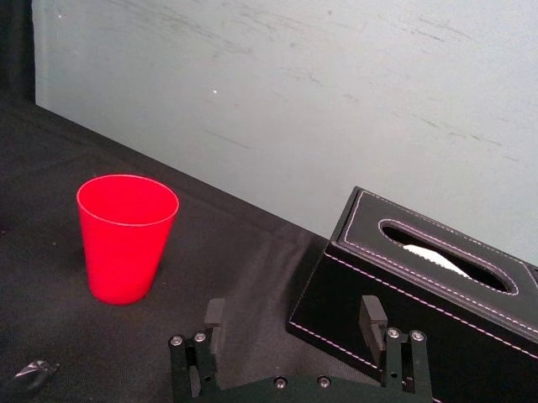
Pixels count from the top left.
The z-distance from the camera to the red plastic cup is 268 mm.
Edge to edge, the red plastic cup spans 56 mm.
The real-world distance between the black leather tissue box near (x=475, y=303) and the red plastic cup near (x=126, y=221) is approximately 265 mm.
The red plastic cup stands 84 mm high.
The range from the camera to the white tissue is 286 mm.
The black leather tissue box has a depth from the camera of 222 mm.
